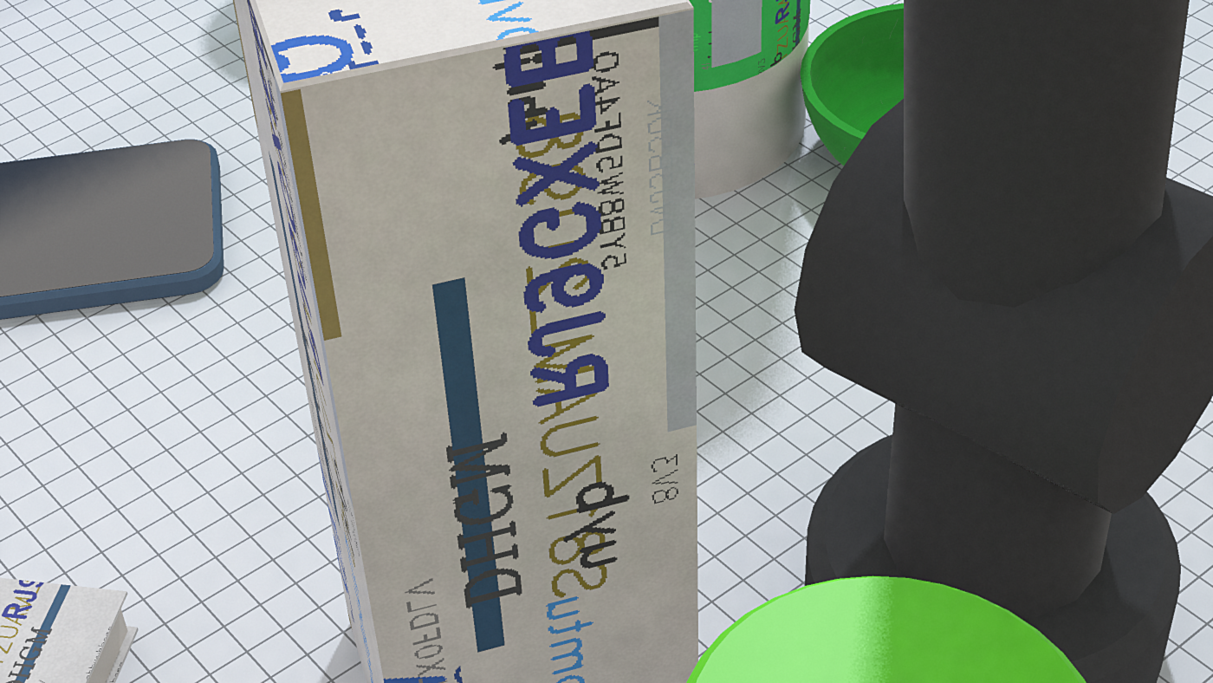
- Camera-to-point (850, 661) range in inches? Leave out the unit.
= 12.9
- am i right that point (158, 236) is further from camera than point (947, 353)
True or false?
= true
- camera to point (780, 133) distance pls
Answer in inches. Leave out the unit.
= 24.3
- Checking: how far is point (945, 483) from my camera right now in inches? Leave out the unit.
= 16.6
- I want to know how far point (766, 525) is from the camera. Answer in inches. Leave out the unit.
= 20.2
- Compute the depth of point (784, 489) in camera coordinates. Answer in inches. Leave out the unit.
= 20.5
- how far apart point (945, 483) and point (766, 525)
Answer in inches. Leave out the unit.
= 3.9
